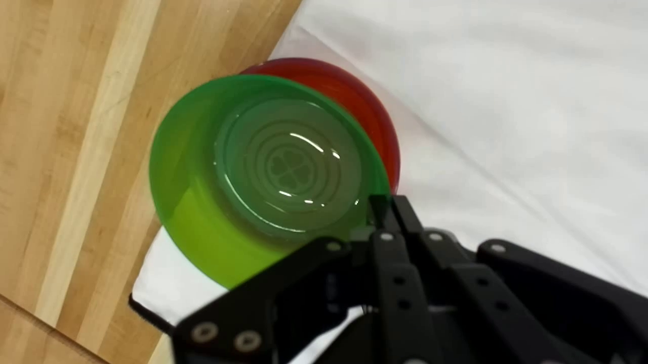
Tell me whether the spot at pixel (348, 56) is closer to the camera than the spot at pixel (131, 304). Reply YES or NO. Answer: YES
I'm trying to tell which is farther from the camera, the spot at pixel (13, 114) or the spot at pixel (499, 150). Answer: the spot at pixel (13, 114)
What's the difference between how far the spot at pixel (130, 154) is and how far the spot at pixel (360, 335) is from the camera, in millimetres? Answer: 223 mm
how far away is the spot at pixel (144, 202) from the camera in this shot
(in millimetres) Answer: 320 mm
